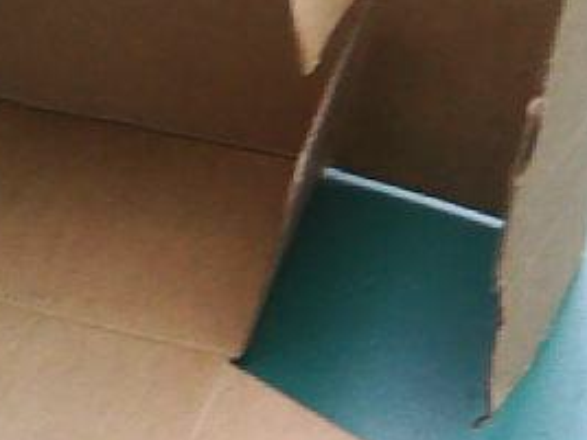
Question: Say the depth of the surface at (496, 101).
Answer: The camera is 37.0 cm from the surface at (496, 101).

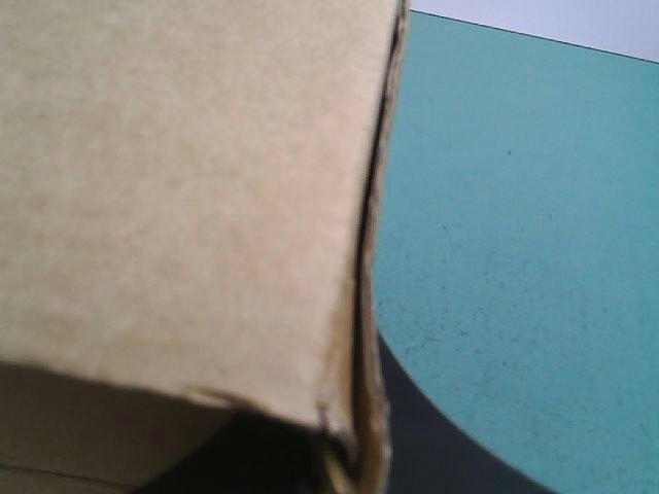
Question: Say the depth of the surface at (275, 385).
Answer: The camera is 8.2 cm from the surface at (275, 385).

